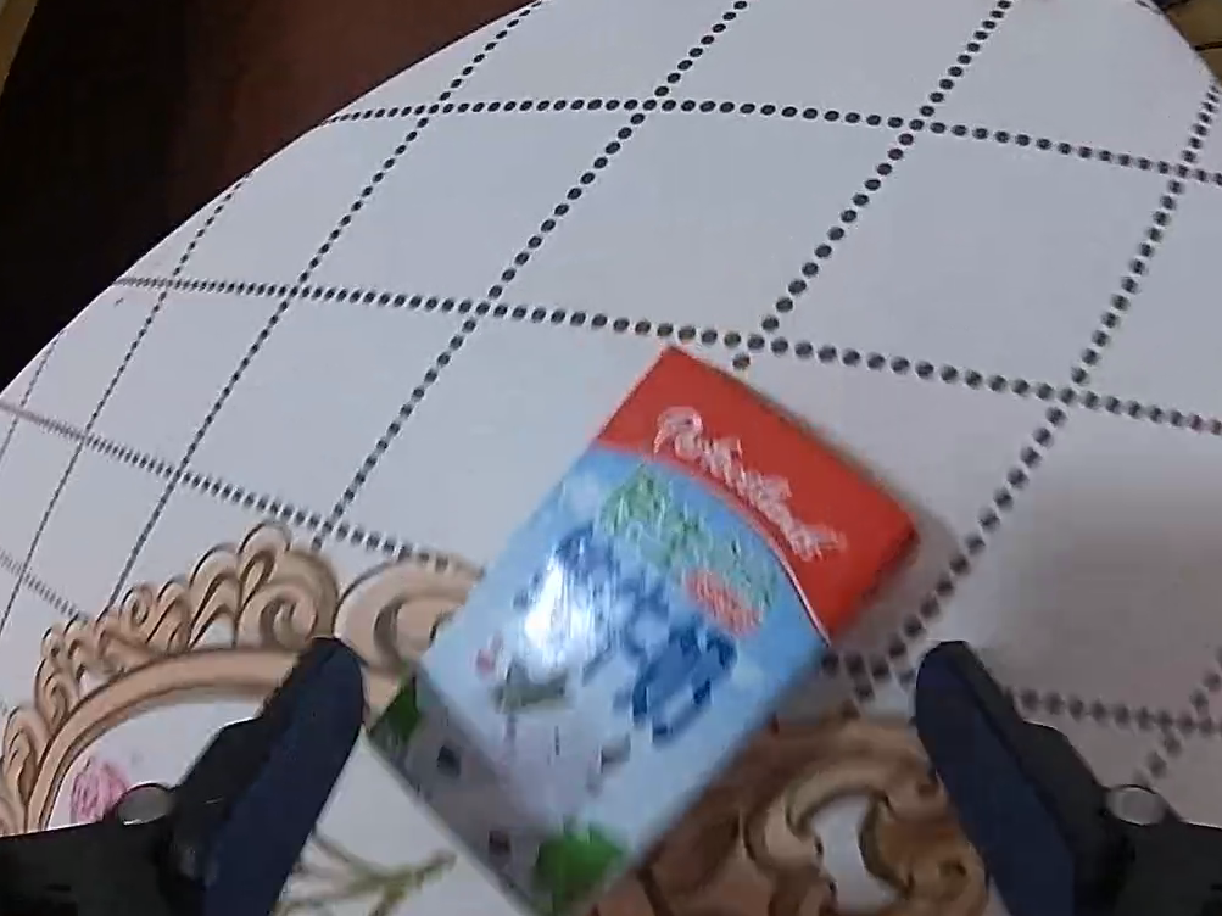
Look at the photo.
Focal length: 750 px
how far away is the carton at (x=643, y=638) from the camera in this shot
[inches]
It's roughly 4.1 inches from the lens.
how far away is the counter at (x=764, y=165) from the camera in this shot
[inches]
It's roughly 6.0 inches from the lens.
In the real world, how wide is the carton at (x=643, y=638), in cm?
It's about 4.6 centimetres across.
